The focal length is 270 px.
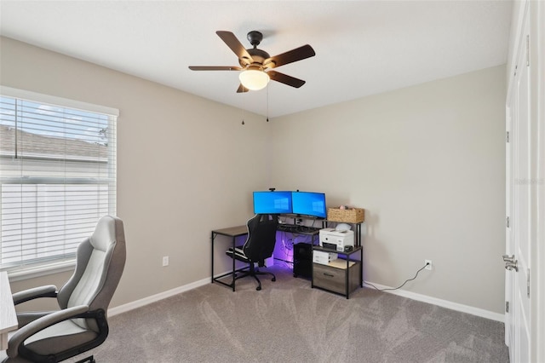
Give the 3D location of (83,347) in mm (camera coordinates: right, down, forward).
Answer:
(-1101, 967, 1566)

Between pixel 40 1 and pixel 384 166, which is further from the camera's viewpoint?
pixel 384 166

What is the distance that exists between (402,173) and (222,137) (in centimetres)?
251

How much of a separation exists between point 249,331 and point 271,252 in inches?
51.7

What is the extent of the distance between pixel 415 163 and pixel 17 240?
4.08 m

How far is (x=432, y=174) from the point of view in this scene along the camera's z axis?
3115 millimetres

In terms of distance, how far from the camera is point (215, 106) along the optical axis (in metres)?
3.91

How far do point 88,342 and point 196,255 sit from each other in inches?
81.2

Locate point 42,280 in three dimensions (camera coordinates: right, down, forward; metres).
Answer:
(-2.08, 0.90, 2.43)

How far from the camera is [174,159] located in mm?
3400

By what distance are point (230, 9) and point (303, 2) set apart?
50 centimetres

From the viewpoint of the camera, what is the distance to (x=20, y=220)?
91.1 inches

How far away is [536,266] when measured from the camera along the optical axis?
0.87 meters

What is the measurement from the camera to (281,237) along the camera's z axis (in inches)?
180

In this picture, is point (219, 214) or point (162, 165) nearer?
point (162, 165)

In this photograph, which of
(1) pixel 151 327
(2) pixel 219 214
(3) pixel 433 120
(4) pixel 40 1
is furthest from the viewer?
(2) pixel 219 214

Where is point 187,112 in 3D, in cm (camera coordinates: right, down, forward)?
(-112, -91, 355)

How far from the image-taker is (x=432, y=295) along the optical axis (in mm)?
3100

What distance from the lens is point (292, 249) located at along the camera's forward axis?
14.6 feet

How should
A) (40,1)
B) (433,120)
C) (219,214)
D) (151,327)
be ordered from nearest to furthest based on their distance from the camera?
(40,1) → (151,327) → (433,120) → (219,214)

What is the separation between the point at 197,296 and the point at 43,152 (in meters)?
2.23

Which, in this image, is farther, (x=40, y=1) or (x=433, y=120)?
(x=433, y=120)

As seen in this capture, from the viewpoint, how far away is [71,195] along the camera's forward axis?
262cm
